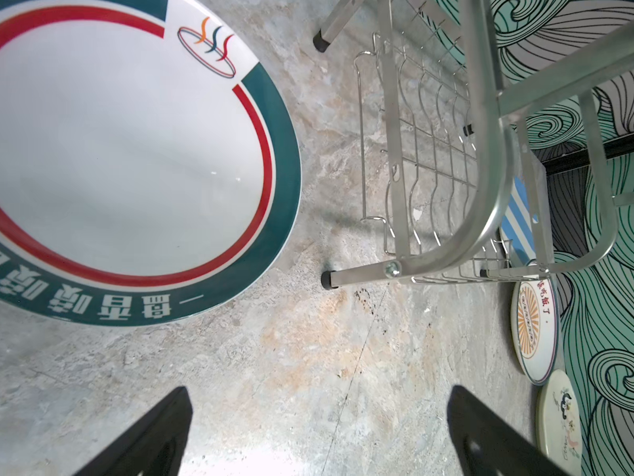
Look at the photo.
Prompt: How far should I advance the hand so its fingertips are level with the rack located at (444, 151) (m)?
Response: 0.355 meters.

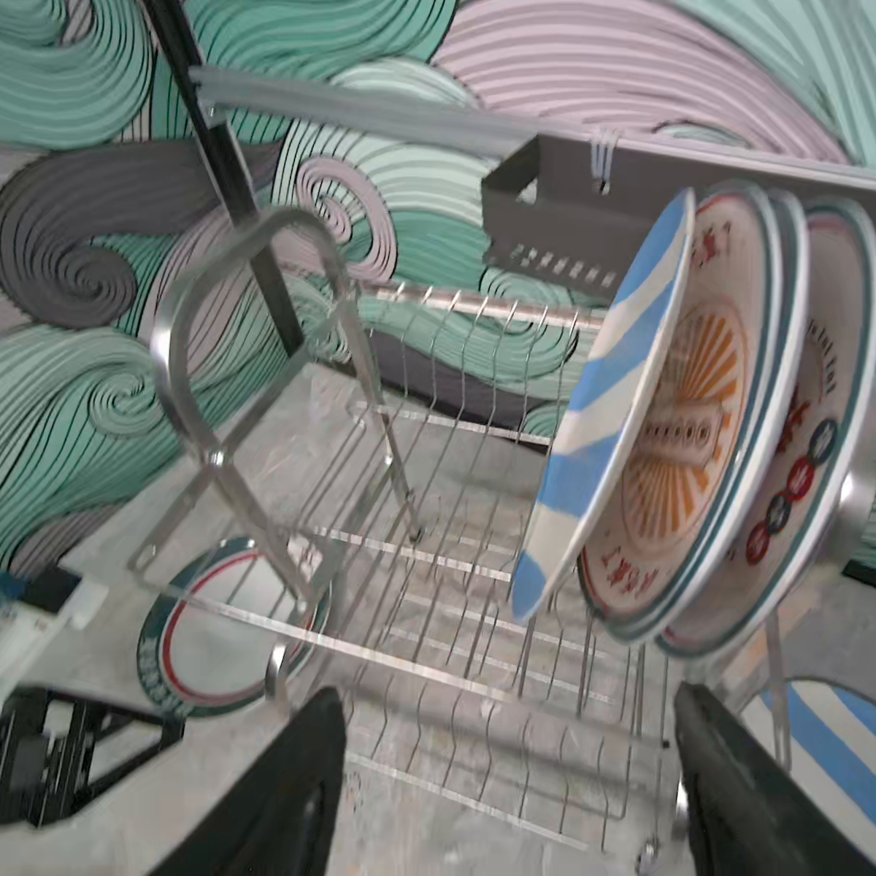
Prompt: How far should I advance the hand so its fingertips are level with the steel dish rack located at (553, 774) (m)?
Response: 0.211 meters.

